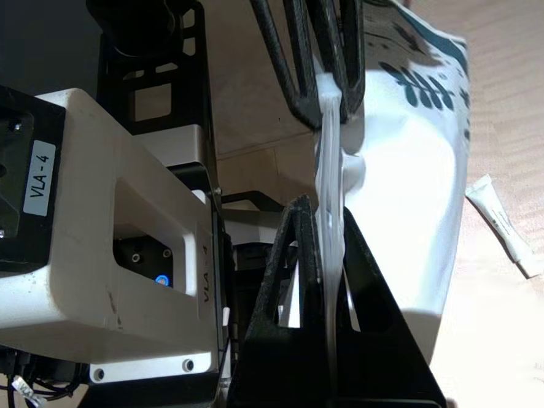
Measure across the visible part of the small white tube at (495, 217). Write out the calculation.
Actual size ≈ 7.1 cm
Opposite edges: (476, 183), (530, 277)
Apparent size = sqrt((530 - 476)^2 + (277 - 183)^2) = 108 px
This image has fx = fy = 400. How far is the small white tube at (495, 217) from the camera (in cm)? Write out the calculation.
Depth = focal length * actual size / apparent size = 400 * 7.1 / 108 = 26.3 cm
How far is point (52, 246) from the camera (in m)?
0.19
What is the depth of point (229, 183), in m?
1.23
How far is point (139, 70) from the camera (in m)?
0.54
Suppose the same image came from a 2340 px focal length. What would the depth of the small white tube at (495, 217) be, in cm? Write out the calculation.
Depth = focal length * actual size / apparent size = 2340 * 7.1 / 108 = 153.8 cm
